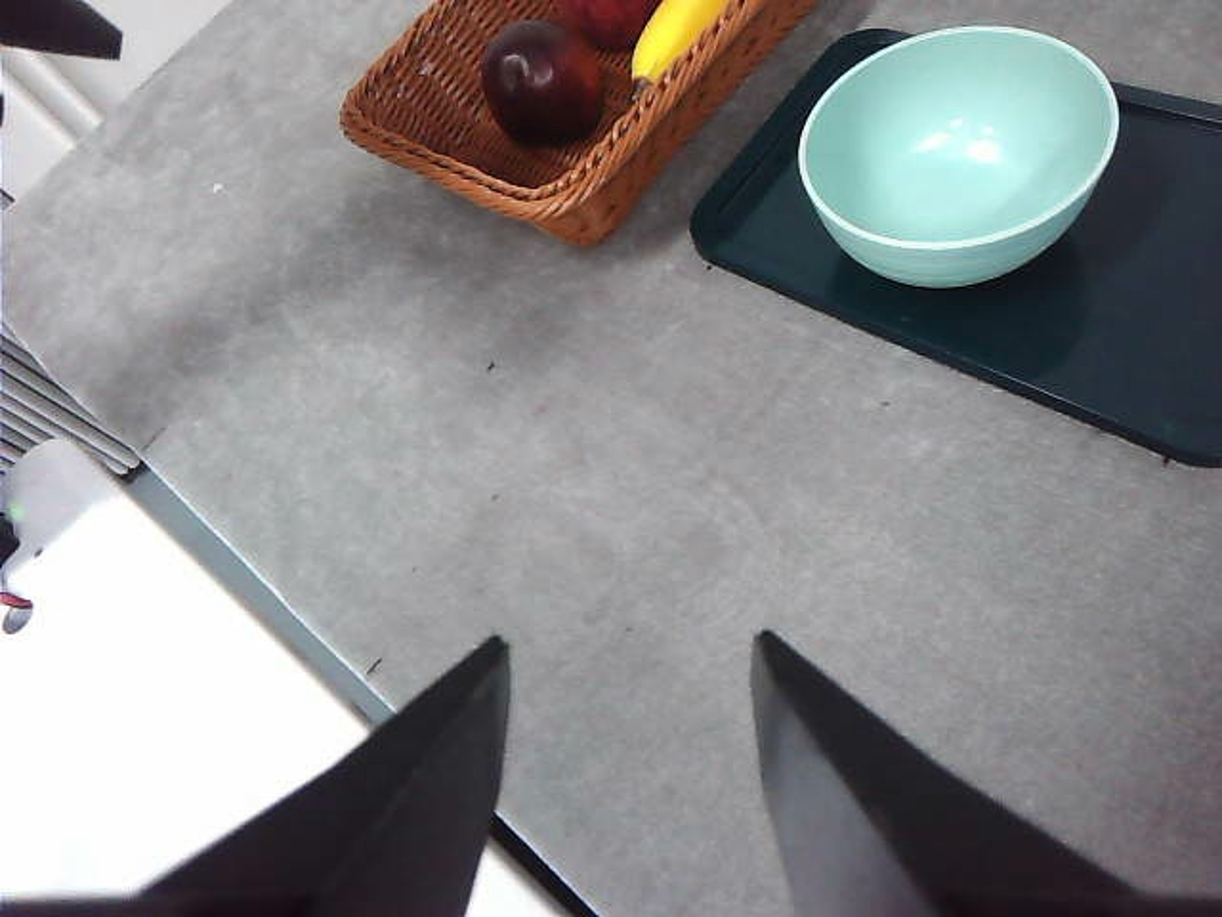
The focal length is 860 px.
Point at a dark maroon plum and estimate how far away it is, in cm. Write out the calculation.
Location: (541, 77)
Edges: (482, 82), (600, 82)
Size in pixels = 600 - 482 = 118 px
Actual size ~ 6.5 cm
Depth = focal length * actual size / size in pixels = 860 * 6.5 / 118 = 47.4 cm
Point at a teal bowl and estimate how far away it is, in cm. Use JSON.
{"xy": [957, 151], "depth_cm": 40.1}
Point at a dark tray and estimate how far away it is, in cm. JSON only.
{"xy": [1104, 329], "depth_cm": 34.7}
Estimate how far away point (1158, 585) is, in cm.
30.0
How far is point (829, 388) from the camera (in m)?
0.377
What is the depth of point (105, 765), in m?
0.400
